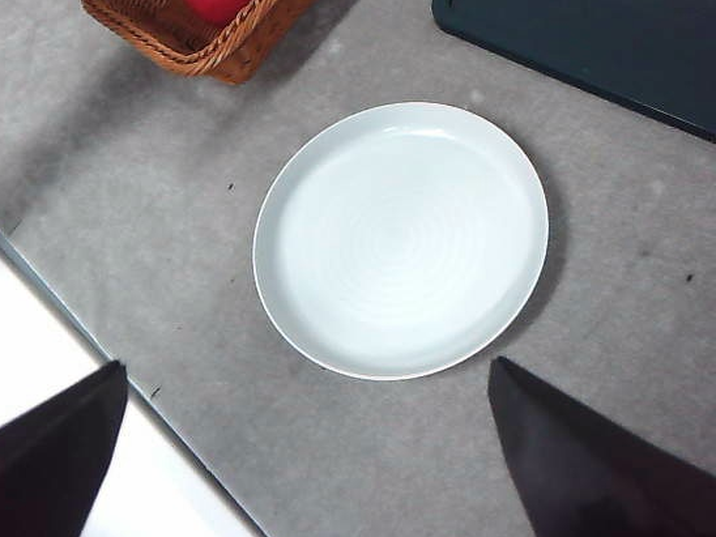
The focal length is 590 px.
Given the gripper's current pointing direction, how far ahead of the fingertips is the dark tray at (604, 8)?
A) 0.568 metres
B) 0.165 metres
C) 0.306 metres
C
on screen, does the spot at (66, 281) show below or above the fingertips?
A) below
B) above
B
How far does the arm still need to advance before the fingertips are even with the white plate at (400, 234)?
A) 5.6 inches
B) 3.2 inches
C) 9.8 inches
C
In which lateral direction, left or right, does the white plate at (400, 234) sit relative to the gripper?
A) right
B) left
A
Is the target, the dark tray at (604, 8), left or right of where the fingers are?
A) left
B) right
B
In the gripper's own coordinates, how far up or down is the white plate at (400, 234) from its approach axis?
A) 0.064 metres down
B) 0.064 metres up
A
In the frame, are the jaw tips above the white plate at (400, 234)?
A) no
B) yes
A
